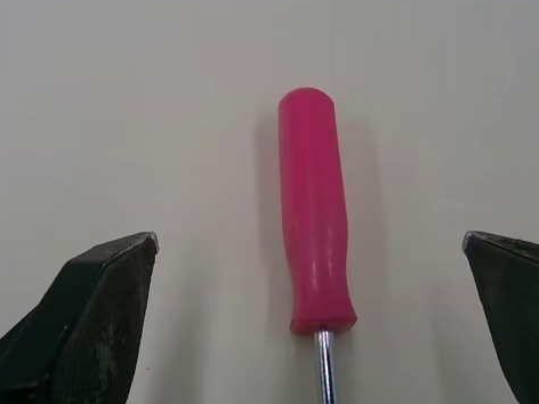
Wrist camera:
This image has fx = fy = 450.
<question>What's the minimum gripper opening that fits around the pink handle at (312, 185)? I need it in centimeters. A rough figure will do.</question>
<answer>About 2 cm</answer>
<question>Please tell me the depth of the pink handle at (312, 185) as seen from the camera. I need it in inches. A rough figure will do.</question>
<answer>About 6 in</answer>
